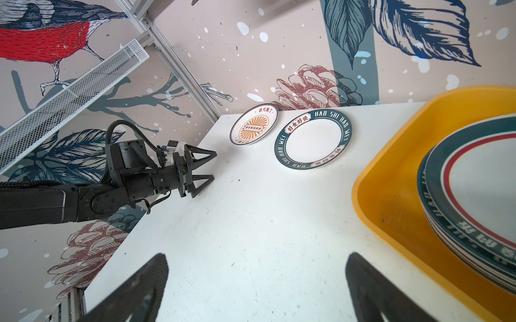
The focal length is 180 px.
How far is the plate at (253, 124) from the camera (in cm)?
57.6
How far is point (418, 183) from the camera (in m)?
0.232
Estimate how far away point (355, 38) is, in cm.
35.9
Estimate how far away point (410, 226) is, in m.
0.249
